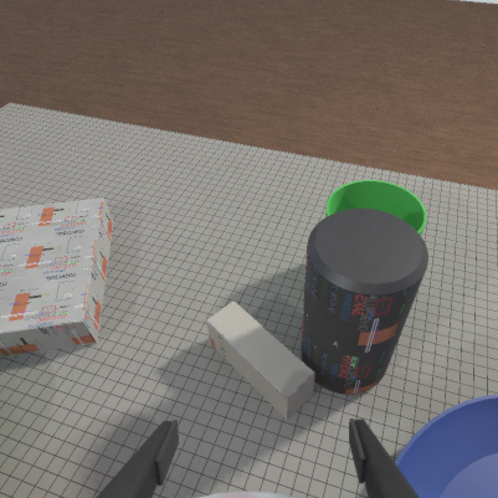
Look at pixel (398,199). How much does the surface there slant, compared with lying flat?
Approx. 90°.
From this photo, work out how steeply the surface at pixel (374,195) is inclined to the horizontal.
Approx. 90°.
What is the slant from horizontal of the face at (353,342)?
Approx. 90°.
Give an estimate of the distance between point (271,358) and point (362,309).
Approx. 86mm.
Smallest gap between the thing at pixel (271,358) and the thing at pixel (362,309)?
Approx. 7mm.
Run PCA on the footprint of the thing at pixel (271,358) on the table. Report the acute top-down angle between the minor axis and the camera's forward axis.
Approx. 49°.
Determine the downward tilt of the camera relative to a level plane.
Approx. 45°.
